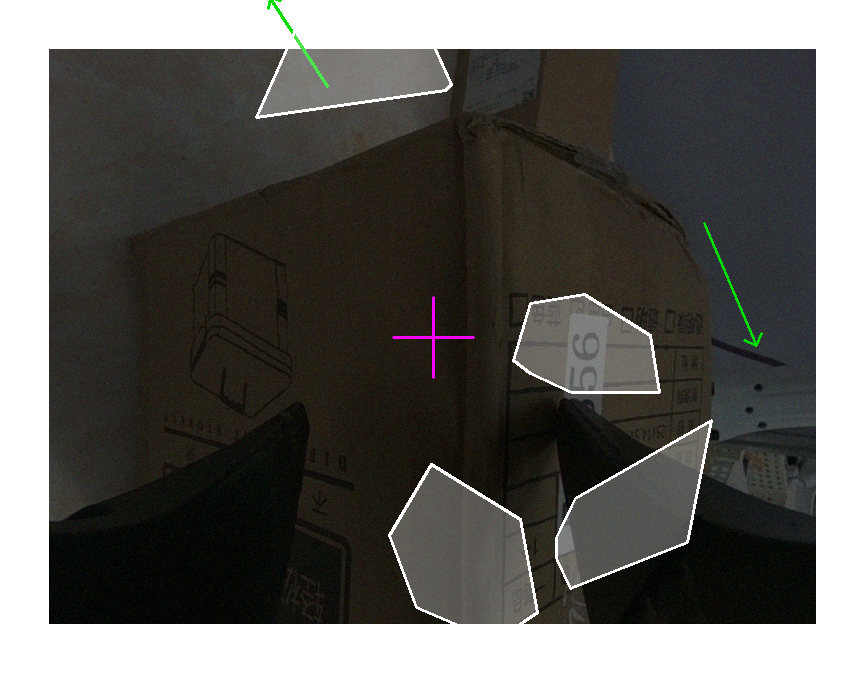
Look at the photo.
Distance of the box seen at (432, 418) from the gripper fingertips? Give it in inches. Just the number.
0.7
